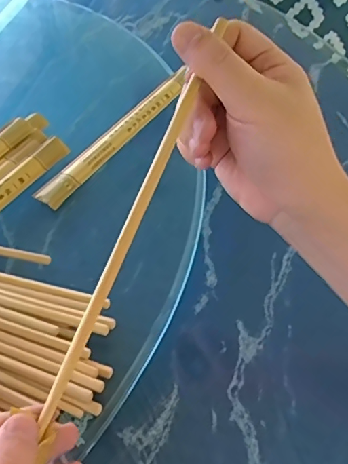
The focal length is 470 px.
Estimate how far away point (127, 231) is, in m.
0.253
